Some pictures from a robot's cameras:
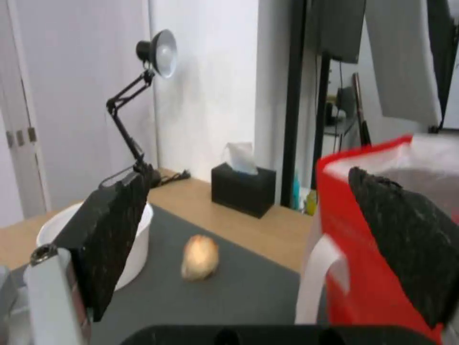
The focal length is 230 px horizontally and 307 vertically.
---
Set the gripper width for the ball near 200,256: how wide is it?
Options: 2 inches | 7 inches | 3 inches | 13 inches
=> 3 inches
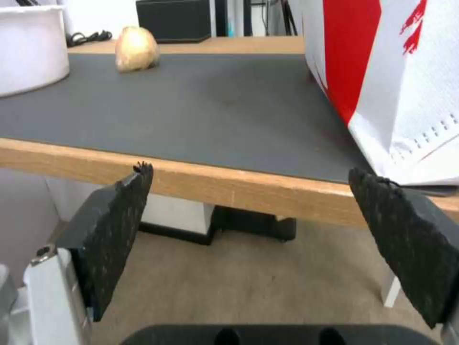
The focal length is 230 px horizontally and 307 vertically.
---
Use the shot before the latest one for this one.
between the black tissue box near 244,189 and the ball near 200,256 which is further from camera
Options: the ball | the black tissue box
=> the black tissue box
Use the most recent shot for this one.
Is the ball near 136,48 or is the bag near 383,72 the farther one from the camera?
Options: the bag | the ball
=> the ball
